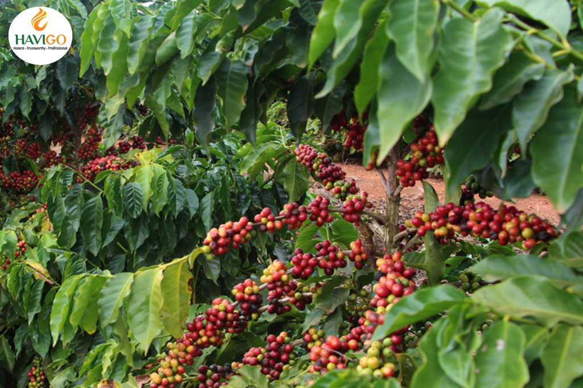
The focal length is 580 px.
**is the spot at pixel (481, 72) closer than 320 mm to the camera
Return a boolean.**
false

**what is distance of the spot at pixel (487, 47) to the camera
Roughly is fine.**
~605 mm

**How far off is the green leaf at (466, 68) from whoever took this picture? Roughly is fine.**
~599 mm

